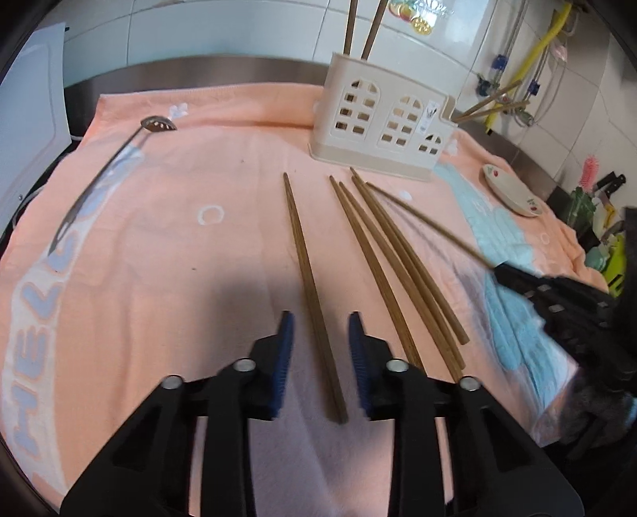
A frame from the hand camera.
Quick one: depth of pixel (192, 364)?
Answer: I'd estimate 118 millimetres.
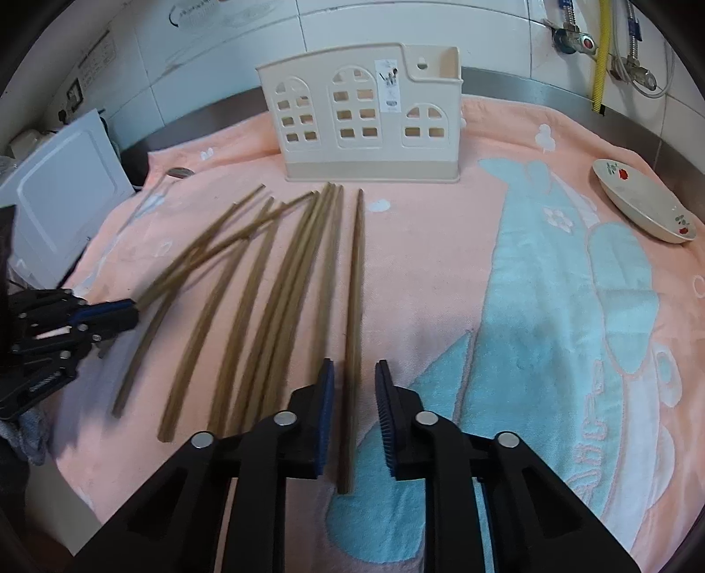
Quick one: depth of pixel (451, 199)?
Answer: I'd estimate 222 millimetres.
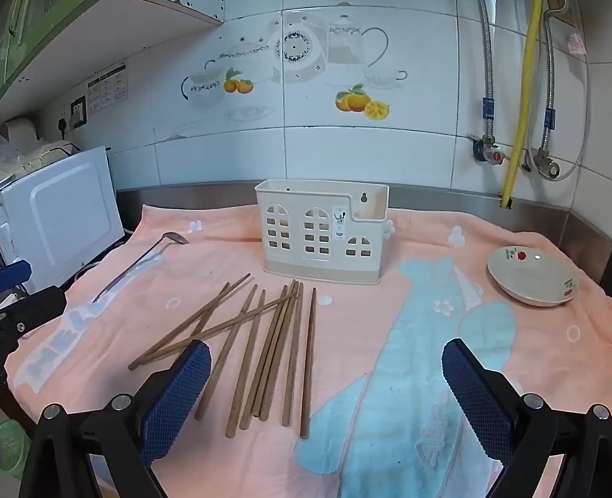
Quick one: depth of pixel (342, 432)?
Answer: I'd estimate 223 millimetres.
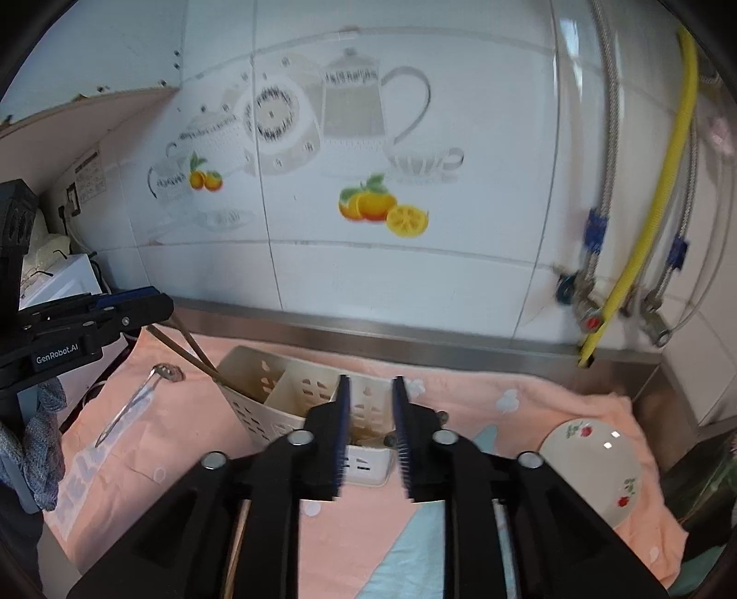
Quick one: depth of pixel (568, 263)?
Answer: I'd estimate 270 millimetres.
